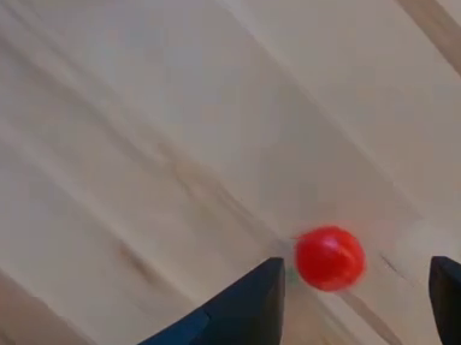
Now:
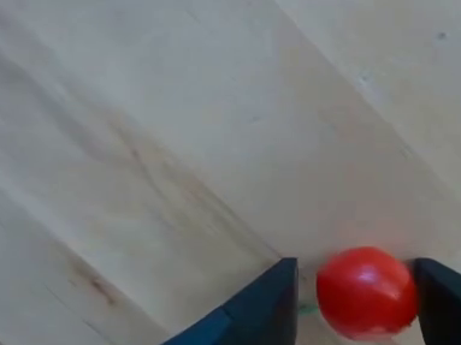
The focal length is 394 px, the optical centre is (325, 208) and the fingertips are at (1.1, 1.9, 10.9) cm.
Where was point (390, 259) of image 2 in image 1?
[348, 234]
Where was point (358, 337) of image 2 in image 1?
[325, 288]
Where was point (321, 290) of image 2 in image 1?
[299, 256]
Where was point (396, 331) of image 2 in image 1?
[352, 284]
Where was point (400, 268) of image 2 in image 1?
[355, 241]
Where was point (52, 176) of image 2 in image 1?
[110, 181]
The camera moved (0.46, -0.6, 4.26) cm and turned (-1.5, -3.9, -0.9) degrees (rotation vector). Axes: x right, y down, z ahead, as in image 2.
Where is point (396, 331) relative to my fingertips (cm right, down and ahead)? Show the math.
Match in image 1: (352, 284)
Lens distortion: small
Corrected for the turn = (352, 284) rotated by (1.5, 3.9, 0.9) degrees = (378, 274)
Disparity in y = 274 − 331 = -57 px
Pixels from centre = 274 − 208 = 66 px
Depth = (focal length × move down − pixels from centre × move ahead) / disparity = (394 × (-0.6) − 66 × 4.26) / (-57) = (-236.4 − 281.16) / (-57) = -517.56 / (-57) = 9.1 cm
Right of the camera = (x − centre x) × depth / focal length = (396 − 325) × 9.1 / 394 = 1.6 cm
Down from the camera = (y − centre y) × depth / focal length = (331 − 208) × 9.1 / 394 = 2.8 cm
From the fingertips = (right, down, depth) − fingertips = (1.6, 2.8, 9.1) − (1.1, 1.9, 10.9) = (0.5, 0.9, -1.8) cm
Between the fingers? yes
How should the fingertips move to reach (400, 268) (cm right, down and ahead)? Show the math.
Match in image 1: (355, 241)
Lens distortion: small
Corrected for the turn = (355, 241) rotated by (1.5, 3.9, 0.9) degrees = (382, 232)
Disparity in y = 232 − 268 = -36 px
Pixels from centre = 232 − 208 = 24 px
Depth = (focal length × move down − pixels from centre × move ahead) / disparity = (394 × (-0.6) − 24 × 4.26) / (-36) = (-236.4 − 102.24) / (-36) = -338.64 / (-36) = 9.4 cm
Right of the camera = (x − centre x) × depth / focal length = (400 − 325) × 9.4 / 394 = 1.8 cm
Down from the camera = (y − centre y) × depth / focal length = (268 − 208) × 9.4 / 394 = 1.4 cm
From the fingertips = (right, down, depth) − fingertips = (1.8, 1.4, 9.4) − (1.1, 1.9, 10.9) = (0.7, -0.5, -1.5) cm
Between the fingers? yes
